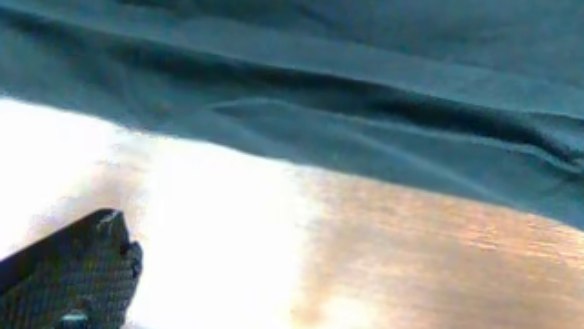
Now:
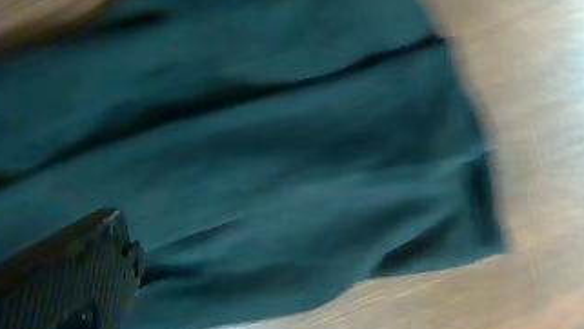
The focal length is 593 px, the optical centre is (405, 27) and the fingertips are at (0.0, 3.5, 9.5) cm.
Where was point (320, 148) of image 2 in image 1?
out of view
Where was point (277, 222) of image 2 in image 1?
out of view
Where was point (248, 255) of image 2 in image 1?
out of view
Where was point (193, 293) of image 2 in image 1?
[560, 176]
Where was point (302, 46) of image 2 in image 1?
out of view
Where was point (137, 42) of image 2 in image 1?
out of view
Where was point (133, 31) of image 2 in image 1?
out of view
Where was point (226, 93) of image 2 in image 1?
out of view
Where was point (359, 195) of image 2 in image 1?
out of view
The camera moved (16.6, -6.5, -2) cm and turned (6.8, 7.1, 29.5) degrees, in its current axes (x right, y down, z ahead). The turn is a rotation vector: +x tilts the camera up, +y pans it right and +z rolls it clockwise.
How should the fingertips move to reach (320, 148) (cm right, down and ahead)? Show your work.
Match in image 1: out of view, so can't triangulate
Estimated depth ≈ 24.3 cm
Right of the camera = (x - centre x) · depth / focal length = (320 - 405) · 24.3 / 593 = -3.5 cm
Down from the camera = (y - centre y) · depth / focal length = (148 - 27) · 24.3 / 593 = 5.0 cm
Offset = (right, down, depth) - fingertips = (-3.5, 5.0, 24.3) - (0.0, 3.5, 9.5) = (-3.5, 1.5, 14.8) cm
Would the fingertips close on that exact spot? no
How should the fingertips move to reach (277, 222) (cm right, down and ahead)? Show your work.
Match in image 1: out of view, so can't triangulate
Estimated depth ≈ 26.5 cm
Right of the camera = (x - centre x) · depth / focal length = (277 - 405) · 26.5 / 593 = -5.7 cm
Down from the camera = (y - centre y) · depth / focal length = (222 - 27) · 26.5 / 593 = 8.7 cm
Offset = (right, down, depth) - fingertips = (-5.7, 8.7, 26.5) - (0.0, 3.5, 9.5) = (-5.7, 5.2, 17.0) cm
Would the fingertips close on that exact spot? no
